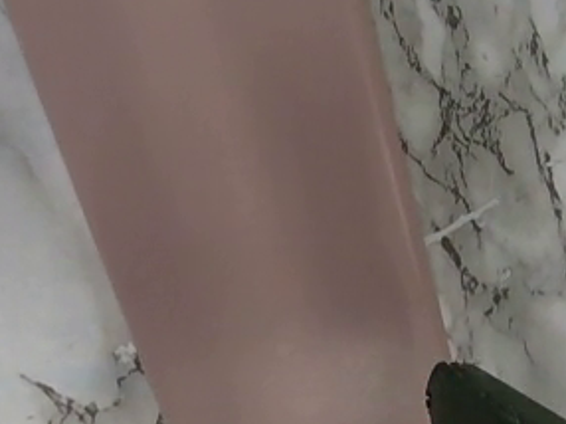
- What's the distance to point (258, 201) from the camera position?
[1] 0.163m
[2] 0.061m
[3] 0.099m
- [1]
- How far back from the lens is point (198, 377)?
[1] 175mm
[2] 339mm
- [1]
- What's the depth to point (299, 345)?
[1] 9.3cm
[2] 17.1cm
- [2]
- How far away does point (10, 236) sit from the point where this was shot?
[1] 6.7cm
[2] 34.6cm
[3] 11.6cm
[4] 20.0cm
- [4]
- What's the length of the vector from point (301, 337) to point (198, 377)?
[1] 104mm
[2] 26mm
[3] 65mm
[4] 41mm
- [2]
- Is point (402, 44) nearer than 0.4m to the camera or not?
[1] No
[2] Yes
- [2]
